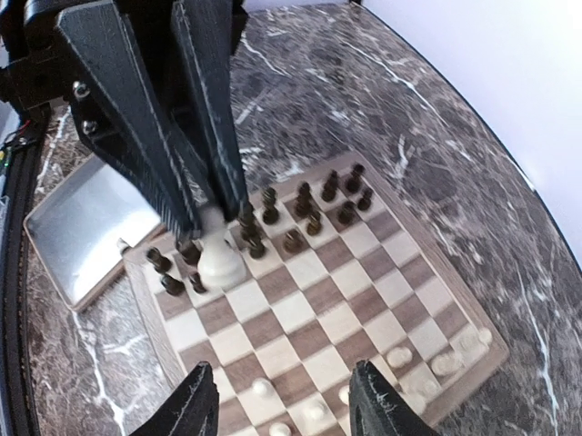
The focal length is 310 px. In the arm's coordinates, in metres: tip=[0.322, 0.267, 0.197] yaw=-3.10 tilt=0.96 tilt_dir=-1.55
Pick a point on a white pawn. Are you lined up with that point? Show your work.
White pawn: at (264, 390)
Going straight down, the gripper lands at: (278, 378)
Offset right in the image ≈ -0.012 m
Offset up in the image ≈ -0.010 m
Image right, in the arm's axes = (cos(yaw), sin(yaw)) = (cos(-3.10), sin(-3.10)) = (-0.999, -0.042)
Image up, in the arm's axes = (-sin(yaw), cos(yaw)) = (0.042, -0.999)
Move = offset right × image right + offset up × image up = -0.012 × (-0.999, -0.042) + (-0.010) × (0.042, -0.999) = (0.012, 0.010) m
New position = tip + move = (0.322, 0.267) + (0.012, 0.010) = (0.334, 0.277) m
Distance to move = √(0.012² + 0.010²) = 0.016 m
Lined up (within 0.02 m)? 0.016 < 0.02, so yes
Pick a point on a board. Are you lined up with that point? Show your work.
Board: at (370, 286)
Going straight down, the gripper lands at: (278, 378)
Offset right in the image ≈ 0.083 m
Offset up in the image ≈ 0.080 m
Image right, in the arm's axes = (cos(yaw), sin(yaw)) = (cos(-3.10), sin(-3.10)) = (-0.999, -0.042)
Image up, in the arm's axes = (-sin(yaw), cos(yaw)) = (0.042, -0.999)
Move = offset right × image right + offset up × image up = 0.083 × (-0.999, -0.042) + 0.080 × (0.042, -0.999) = (-0.080, -0.083) m
New position = tip + move = (0.322, 0.267) + (-0.080, -0.083) = (0.242, 0.184) m
Distance to move = √((-0.080)² + (-0.083)²) = 0.115 m
Lined up (within 0.02 m)? 0.115 ≥ 0.02, so no
